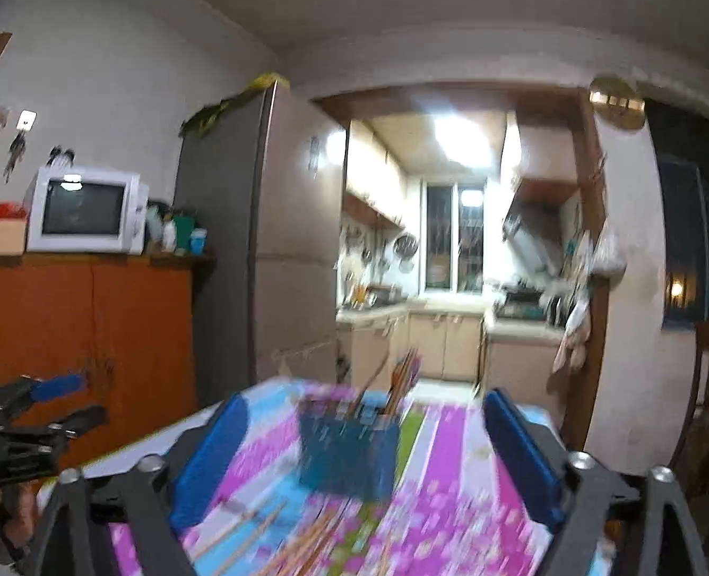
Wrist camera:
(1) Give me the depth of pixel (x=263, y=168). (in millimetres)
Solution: 1065 millimetres
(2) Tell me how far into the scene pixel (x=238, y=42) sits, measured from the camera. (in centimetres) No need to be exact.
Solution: 152 centimetres
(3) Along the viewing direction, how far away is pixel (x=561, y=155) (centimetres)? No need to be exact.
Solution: 149 centimetres
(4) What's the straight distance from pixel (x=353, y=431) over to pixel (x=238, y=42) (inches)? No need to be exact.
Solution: 87 inches
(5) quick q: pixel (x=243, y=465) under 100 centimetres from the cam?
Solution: yes
